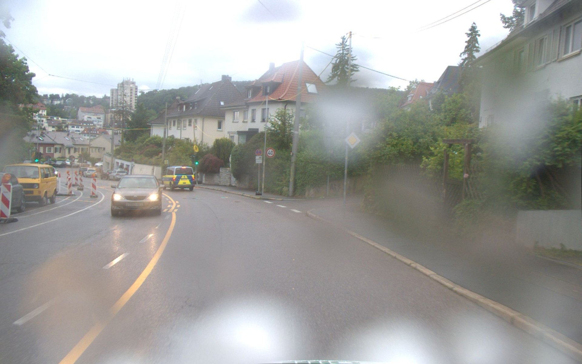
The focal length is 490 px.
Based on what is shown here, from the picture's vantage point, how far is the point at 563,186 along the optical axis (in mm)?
10512

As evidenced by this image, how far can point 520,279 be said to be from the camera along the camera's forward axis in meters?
7.30

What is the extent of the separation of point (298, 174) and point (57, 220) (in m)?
17.5

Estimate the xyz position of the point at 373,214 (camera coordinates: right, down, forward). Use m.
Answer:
(2.91, 1.26, 18.21)

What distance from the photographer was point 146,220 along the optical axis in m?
16.4

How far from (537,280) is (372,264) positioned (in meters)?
2.67

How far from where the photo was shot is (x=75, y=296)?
623cm

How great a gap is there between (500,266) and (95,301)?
6.34 metres

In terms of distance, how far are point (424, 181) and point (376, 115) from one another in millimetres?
6673

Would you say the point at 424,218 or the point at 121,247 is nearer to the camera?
the point at 121,247

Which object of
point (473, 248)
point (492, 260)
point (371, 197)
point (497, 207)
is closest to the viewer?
point (492, 260)

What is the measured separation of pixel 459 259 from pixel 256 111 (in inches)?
1802

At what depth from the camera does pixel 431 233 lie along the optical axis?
12.8m

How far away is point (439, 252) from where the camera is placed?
9.83 meters

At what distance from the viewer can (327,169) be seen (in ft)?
96.5

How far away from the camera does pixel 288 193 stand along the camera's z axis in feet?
106

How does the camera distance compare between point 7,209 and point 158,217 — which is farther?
point 158,217

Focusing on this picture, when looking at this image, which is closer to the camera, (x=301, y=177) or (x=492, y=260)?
(x=492, y=260)

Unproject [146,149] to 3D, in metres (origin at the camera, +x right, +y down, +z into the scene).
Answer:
(-23.93, -4.58, 78.69)

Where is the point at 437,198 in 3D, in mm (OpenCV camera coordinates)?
(4190, 554, 14454)

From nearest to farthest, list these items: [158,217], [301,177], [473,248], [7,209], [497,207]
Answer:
1. [473,248]
2. [497,207]
3. [7,209]
4. [158,217]
5. [301,177]

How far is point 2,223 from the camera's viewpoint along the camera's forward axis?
49.5 ft

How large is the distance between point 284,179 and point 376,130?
41.4 feet
